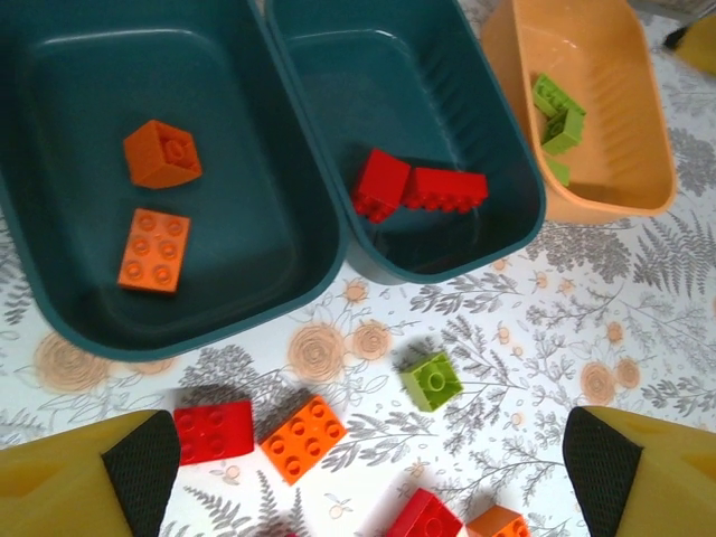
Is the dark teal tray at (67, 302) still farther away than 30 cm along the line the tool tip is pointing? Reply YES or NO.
NO
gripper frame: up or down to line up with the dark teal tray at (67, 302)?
down
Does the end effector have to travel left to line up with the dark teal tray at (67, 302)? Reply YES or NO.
YES
